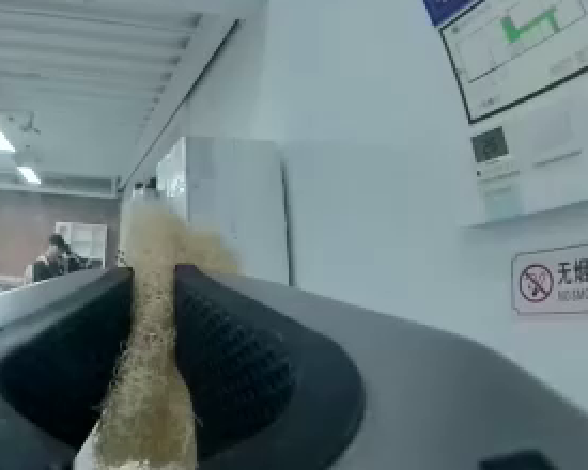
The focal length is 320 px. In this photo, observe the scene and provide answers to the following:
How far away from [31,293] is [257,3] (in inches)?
60.56

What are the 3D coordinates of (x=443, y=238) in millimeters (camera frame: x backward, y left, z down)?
(-744, -315, 19)

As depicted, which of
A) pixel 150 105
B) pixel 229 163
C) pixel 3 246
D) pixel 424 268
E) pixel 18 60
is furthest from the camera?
pixel 3 246

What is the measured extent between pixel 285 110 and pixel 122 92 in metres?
1.853

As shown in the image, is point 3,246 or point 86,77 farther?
point 3,246

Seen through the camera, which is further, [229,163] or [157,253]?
[229,163]

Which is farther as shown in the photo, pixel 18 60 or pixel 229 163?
pixel 18 60

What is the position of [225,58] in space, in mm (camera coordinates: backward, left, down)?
(-1614, 330, -965)

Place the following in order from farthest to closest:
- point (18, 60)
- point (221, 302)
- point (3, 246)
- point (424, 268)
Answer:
point (3, 246)
point (18, 60)
point (424, 268)
point (221, 302)

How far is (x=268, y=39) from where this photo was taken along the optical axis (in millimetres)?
1227

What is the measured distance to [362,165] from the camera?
90.6 cm

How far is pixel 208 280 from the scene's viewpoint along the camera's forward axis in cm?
10.7

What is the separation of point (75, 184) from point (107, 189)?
0.573 meters

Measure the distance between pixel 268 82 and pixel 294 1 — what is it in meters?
0.349

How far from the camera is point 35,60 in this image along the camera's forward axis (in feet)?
5.002

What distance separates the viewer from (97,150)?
3.507m

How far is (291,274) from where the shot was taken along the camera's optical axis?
119.3 cm

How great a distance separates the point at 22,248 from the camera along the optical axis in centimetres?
421.4

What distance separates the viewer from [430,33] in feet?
2.145

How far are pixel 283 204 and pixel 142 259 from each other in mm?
1066

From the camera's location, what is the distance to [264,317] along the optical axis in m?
0.088

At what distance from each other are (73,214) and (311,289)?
16.808 feet

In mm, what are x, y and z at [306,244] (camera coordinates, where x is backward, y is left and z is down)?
(-1119, -40, 30)
